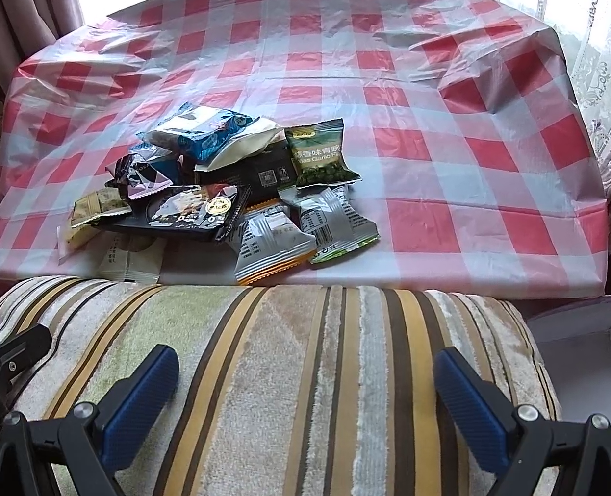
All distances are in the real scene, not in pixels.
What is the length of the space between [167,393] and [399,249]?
0.182 meters

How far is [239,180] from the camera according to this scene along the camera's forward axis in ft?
0.798

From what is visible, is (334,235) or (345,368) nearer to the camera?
(345,368)

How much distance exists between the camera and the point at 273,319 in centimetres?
14.0

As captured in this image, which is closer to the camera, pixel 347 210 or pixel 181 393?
pixel 181 393

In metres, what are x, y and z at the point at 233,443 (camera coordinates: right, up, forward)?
(-0.025, -0.068, 0.088)

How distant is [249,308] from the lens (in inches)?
5.85

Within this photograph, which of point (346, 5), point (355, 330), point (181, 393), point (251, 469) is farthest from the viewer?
point (346, 5)

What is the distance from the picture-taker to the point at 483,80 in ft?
1.013

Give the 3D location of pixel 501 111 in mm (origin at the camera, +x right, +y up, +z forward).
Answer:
(255, 181, 305)

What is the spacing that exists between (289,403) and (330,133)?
0.218 meters

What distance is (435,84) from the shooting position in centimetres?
36.3

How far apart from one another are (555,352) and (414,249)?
0.165 m

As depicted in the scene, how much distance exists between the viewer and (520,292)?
19.4 cm

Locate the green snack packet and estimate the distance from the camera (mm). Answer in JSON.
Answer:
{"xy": [318, 156], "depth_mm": 236}

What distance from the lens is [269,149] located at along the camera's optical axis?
0.844 feet

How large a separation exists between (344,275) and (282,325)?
0.265 feet

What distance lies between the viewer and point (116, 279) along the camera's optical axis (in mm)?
201
